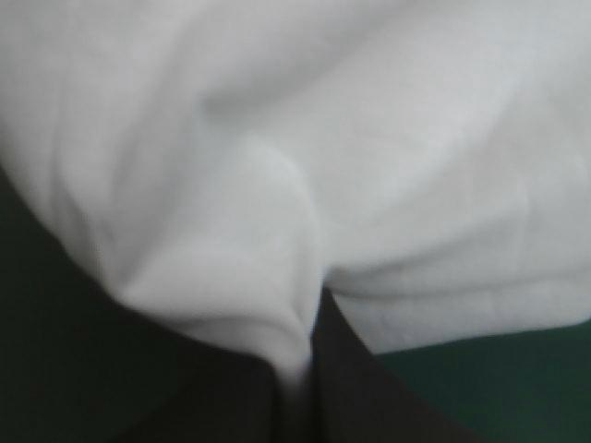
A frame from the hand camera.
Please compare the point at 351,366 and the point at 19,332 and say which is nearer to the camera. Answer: the point at 351,366
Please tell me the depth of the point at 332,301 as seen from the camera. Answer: 10.6 centimetres
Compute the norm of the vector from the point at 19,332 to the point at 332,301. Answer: 8.0 centimetres
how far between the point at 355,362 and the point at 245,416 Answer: 2.5 centimetres
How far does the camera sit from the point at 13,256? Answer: 11.1 centimetres
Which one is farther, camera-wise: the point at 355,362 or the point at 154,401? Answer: the point at 154,401
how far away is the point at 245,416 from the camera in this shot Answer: 6.4 centimetres
